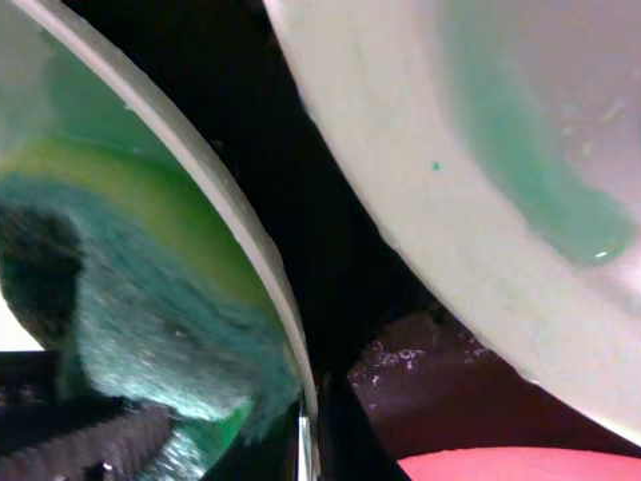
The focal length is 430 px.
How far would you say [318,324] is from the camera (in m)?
0.091

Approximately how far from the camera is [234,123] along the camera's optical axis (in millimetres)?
72

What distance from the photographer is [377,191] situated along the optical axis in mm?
69

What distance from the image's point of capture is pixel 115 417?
85 mm

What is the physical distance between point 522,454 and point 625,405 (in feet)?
0.094

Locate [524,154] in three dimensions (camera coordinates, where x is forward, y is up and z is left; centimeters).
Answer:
(6.2, 1.2, -2.9)

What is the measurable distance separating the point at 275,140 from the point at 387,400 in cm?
6.2

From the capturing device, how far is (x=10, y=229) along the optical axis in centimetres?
8.1

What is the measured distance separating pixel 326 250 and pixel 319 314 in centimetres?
1.6

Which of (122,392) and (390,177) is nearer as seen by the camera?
(390,177)

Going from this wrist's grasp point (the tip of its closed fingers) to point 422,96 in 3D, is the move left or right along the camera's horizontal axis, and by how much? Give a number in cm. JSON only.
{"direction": "right", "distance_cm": 1.9}

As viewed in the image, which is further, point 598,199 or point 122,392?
point 122,392

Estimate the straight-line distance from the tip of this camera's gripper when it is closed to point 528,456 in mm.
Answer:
52

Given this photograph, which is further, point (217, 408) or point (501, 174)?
point (217, 408)

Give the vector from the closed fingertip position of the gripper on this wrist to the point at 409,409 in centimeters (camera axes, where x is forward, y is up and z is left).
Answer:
(0.3, -0.3, -2.4)

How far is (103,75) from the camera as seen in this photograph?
2.59 inches

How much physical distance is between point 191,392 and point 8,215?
0.165ft

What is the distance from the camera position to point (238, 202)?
7.6 cm

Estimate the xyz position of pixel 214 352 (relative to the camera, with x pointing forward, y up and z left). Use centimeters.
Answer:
(8.6, -2.2, 2.1)

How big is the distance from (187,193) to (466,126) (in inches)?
1.84

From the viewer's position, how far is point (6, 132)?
0.076 meters

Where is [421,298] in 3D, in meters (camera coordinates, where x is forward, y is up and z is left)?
(0.083, -0.011, -0.019)

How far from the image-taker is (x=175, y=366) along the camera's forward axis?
0.288ft

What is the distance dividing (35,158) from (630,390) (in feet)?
0.372
